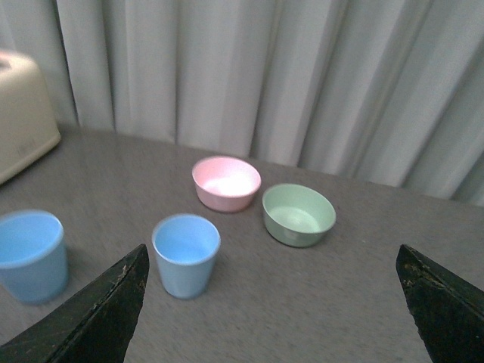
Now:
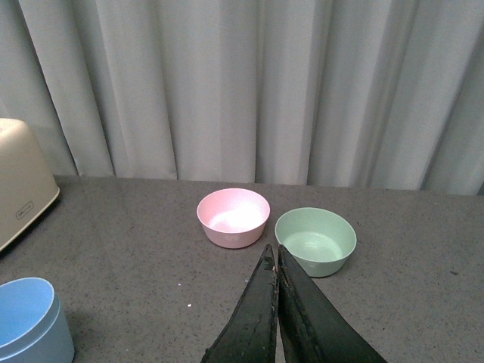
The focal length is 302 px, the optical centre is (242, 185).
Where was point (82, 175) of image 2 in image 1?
[82, 125]
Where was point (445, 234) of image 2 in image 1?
[414, 228]
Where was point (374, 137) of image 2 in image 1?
[367, 131]
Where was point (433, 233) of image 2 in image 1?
[404, 225]
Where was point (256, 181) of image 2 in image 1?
[250, 156]
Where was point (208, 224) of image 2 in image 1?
[201, 185]
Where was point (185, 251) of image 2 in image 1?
[176, 207]
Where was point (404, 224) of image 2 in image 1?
[380, 215]
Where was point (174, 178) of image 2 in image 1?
[172, 141]
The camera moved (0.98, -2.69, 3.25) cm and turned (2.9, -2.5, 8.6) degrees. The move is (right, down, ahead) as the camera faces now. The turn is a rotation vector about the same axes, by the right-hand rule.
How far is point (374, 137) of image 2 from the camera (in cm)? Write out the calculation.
Match in image 1: (367, 131)
Lens distortion: small
Without the rotation = (367, 131) rotated by (-2.9, 2.5, -8.6) degrees = (373, 127)
Disparity in y = 127 - 137 = -10 px
Pixels from centre = 127 - 185 = -58 px
Depth = (focal length * move down - pixels from centre * move ahead) / disparity = (302 * (-2.69) - (-58) * 3.25) / (-10) = (-812.38 - (-188.5)) / (-10) = -623.88 / (-10) = 62.4 cm
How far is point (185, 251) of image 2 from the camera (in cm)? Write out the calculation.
Match in image 1: (176, 207)
Lens distortion: small
Without the rotation = (176, 207) rotated by (-2.9, 2.5, -8.6) degrees = (194, 231)
Disparity in y = 231 - 251 = -20 px
Pixels from centre = 231 - 185 = 46 px
Depth = (focal length * move down - pixels from centre * move ahead) / disparity = (302 * (-2.69) - 46 * 3.25) / (-20) = (-812.38 - 149.5) / (-20) = -961.88 / (-20) = 48.1 cm
